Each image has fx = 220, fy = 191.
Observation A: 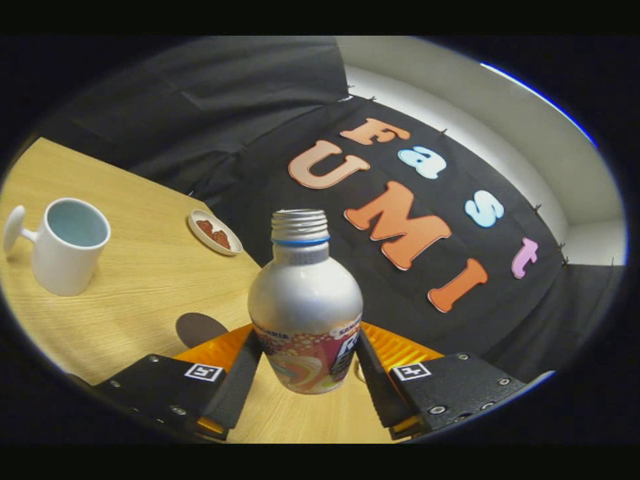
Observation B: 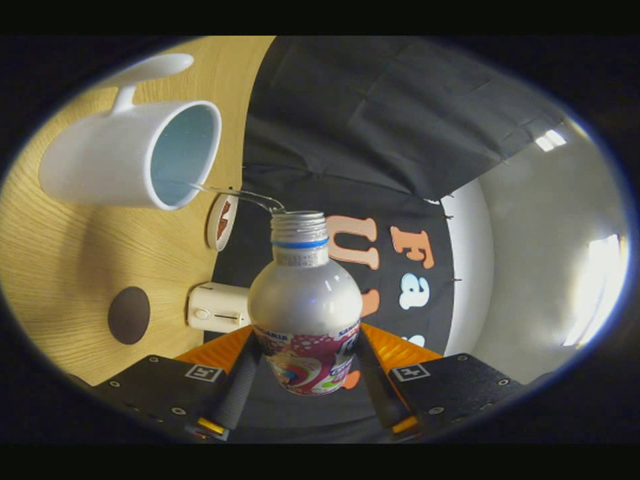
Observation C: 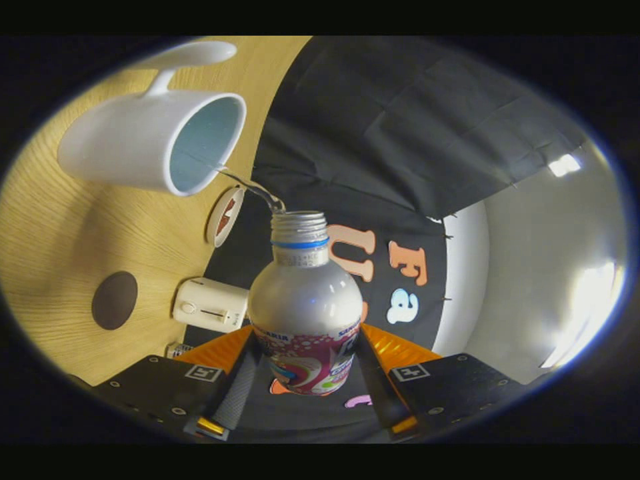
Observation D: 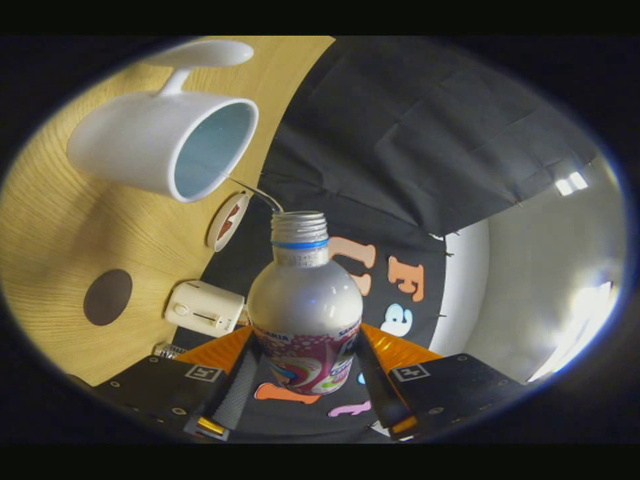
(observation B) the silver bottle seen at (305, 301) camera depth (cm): 10
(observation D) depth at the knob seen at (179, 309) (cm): 38
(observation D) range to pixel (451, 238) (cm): 138
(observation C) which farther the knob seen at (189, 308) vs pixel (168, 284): knob seen at (189, 308)
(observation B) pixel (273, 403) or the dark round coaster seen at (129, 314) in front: dark round coaster seen at (129, 314)
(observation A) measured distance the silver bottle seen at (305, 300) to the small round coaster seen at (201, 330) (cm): 25
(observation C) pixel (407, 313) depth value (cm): 99
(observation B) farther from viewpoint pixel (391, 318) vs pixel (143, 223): pixel (391, 318)
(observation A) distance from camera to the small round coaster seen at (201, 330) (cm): 25
